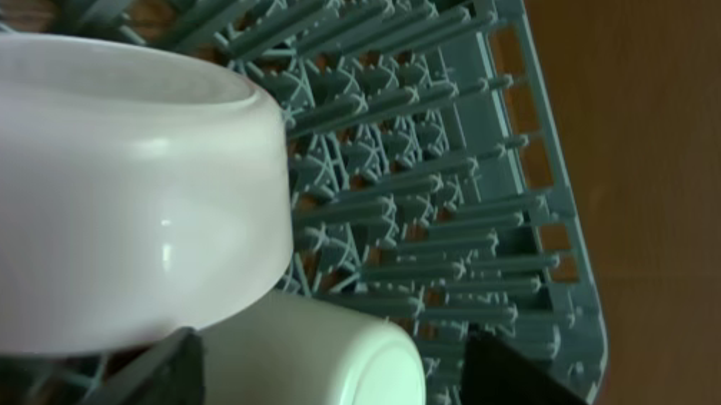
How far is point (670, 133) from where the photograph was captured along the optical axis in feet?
1.801

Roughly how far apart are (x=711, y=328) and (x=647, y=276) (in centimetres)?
8.0

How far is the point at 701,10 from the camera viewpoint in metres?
0.514

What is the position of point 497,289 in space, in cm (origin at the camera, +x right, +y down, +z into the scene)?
(11.0, 7.0, 38.6)

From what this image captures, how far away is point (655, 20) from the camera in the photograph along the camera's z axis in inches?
21.26

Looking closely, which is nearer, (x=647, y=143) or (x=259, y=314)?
(x=259, y=314)

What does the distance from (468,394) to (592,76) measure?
23.34 inches

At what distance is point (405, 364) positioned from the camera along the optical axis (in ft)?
0.539

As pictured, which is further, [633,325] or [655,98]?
[633,325]

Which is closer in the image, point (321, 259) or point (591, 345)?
point (321, 259)

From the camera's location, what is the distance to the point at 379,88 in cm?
34.8

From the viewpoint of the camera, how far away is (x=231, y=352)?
15.5cm

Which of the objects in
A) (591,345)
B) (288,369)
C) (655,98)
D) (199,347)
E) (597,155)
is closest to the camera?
(199,347)

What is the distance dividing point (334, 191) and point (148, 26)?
0.485ft

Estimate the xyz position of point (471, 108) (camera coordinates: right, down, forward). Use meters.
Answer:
(0.105, -0.090, 0.448)

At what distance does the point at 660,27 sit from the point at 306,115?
47.2 cm

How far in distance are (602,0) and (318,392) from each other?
0.607 meters

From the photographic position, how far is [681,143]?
54.4cm

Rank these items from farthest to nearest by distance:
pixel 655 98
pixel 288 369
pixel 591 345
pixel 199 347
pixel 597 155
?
1. pixel 597 155
2. pixel 655 98
3. pixel 591 345
4. pixel 288 369
5. pixel 199 347

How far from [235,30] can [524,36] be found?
27.5 cm

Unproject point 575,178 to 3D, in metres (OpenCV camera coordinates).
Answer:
(0.279, -0.032, 0.619)

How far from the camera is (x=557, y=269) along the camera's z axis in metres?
0.455

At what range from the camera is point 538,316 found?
1.526 feet
